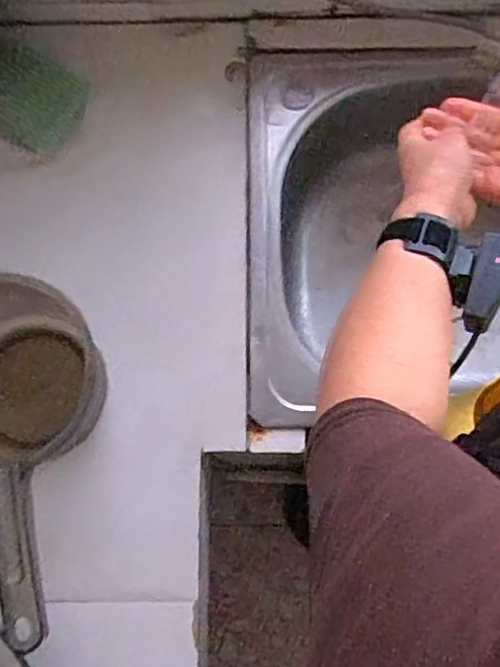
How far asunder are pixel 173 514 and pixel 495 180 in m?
0.426

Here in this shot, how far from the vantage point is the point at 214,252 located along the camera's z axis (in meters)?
0.674

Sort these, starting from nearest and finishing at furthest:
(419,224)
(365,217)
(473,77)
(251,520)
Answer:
1. (419,224)
2. (251,520)
3. (473,77)
4. (365,217)

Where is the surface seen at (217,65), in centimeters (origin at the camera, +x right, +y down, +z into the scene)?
(-3.4, -29.3, 65.4)

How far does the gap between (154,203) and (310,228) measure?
0.211 m

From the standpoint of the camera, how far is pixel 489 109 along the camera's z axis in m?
0.506

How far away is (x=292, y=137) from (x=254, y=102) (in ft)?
0.190

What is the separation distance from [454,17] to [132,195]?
1.301 feet

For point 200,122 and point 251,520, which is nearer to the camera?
point 251,520

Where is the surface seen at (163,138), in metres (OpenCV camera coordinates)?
(-0.093, -0.213, 0.655)

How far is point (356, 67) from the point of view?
0.650m

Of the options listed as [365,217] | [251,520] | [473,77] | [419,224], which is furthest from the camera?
[365,217]

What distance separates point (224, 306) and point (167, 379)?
102mm

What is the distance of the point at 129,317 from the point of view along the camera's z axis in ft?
2.195

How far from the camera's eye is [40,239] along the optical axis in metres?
0.661

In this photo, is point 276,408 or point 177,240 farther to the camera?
point 177,240

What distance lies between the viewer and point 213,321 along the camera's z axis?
672 millimetres

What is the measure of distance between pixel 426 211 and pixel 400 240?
33 millimetres

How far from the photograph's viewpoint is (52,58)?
0.628m

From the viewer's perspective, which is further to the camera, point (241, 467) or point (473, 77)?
point (473, 77)

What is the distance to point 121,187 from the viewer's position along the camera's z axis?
665 mm

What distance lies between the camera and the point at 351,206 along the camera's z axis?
0.767m

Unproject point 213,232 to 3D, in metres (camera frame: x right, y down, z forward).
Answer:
(-0.039, -0.114, 0.671)
